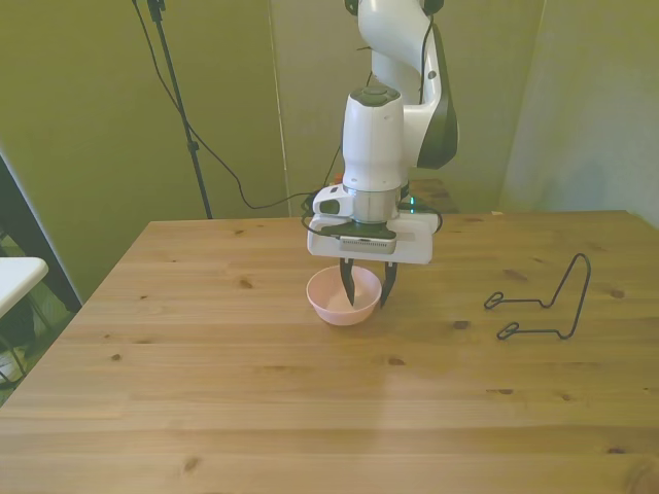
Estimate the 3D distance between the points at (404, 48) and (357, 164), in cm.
26.6
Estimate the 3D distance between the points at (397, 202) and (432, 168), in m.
0.094
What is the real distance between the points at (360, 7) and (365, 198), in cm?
35.7
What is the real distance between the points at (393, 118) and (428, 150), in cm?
10.3
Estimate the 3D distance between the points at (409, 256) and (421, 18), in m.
0.390
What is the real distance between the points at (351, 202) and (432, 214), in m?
0.126
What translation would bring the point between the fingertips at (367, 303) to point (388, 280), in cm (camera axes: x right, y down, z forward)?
3.2, -4.3, -4.2
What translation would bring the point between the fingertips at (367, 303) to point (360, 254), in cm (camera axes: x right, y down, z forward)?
-1.5, -8.5, -6.1
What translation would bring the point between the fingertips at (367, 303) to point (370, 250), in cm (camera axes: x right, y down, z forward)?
-0.1, -9.2, -6.8
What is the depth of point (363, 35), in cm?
71.3
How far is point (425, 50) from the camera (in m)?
0.656
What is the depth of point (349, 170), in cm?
58.0
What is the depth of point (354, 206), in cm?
58.9
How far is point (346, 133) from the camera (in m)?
0.558
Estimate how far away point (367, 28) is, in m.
0.693
